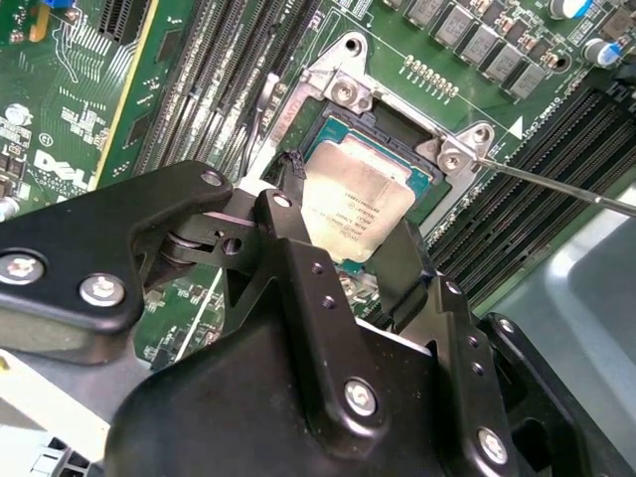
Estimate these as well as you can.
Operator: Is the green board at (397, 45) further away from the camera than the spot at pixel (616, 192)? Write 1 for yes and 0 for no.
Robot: 0
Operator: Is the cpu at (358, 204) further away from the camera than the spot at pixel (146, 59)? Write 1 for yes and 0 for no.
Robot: 1
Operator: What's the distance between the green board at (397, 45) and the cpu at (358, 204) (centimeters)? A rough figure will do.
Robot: about 6 centimeters
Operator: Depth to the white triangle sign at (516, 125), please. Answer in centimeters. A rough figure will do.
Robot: about 14 centimeters
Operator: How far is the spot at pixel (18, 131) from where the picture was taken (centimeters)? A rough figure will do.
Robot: about 15 centimeters
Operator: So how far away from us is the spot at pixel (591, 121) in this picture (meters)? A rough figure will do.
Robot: about 0.13 meters
